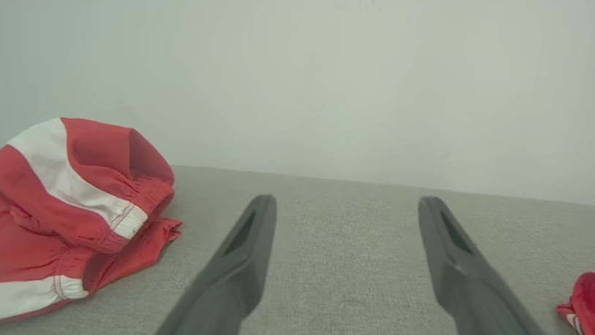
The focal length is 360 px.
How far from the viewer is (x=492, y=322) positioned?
0.062 metres

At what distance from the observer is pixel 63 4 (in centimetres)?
61.4

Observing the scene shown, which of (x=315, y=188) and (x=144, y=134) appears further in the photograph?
(x=144, y=134)

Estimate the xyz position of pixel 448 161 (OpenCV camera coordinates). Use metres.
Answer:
(0.290, -0.012, 0.661)

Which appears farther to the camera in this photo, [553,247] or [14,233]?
[553,247]

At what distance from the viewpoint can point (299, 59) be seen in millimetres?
618

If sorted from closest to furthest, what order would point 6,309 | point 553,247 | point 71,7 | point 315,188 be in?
point 6,309 < point 553,247 < point 315,188 < point 71,7

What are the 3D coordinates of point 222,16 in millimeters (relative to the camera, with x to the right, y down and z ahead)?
(-119, -242, 604)

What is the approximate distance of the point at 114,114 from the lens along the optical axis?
67.2cm

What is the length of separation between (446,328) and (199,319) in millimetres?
239

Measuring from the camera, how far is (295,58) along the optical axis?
2.029 ft

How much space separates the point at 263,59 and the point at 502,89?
0.424 metres

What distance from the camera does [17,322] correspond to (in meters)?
0.252

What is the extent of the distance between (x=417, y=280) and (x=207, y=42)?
0.512 metres

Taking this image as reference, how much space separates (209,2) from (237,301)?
607mm

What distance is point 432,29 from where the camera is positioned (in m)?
0.587

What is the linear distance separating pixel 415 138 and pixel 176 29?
0.450m

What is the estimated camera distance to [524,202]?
477 mm

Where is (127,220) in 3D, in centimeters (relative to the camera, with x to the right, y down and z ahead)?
(-12.8, 4.0, 27.8)

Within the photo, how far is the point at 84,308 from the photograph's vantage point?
26.4 centimetres

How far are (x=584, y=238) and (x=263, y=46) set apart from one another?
1.772 ft

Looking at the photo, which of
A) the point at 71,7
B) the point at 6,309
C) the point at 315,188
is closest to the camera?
the point at 6,309

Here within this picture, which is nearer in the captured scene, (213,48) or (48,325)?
(48,325)
